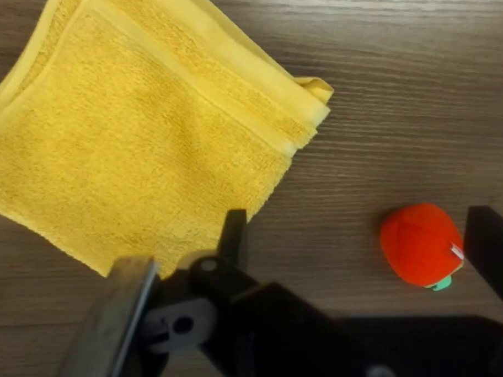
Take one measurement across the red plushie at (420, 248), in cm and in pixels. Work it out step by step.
Real size: about 4.9 cm
Edge pixels: (390, 264), (458, 230)
Size in the image = sqrt((458 - 390)^2 + (264 - 230)^2) = 76 px
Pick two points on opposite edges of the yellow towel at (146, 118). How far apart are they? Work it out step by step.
Real size: about 17.6 cm
Edge pixels: (62, 250), (217, 9)
Size in the image = sqrt((217 - 62)^2 + (250 - 9)^2) = 287 px
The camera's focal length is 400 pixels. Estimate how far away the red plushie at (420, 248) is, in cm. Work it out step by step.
Distance = focal length * real size / size in the image = 400 * 4.9 / 76 = 25.8 cm
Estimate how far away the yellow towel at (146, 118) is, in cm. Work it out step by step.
Distance = focal length * real size / size in the image = 400 * 17.6 / 287 = 24.5 cm
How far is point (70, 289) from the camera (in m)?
0.286
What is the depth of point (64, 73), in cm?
24.2
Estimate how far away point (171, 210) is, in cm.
25.8
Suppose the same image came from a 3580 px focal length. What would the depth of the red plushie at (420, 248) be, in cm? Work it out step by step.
Distance = focal length * real size / size in the image = 3580 * 4.9 / 76 = 230.8 cm
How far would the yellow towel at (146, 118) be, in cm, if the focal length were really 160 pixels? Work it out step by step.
Distance = focal length * real size / size in the image = 160 * 17.6 / 287 = 9.8 cm
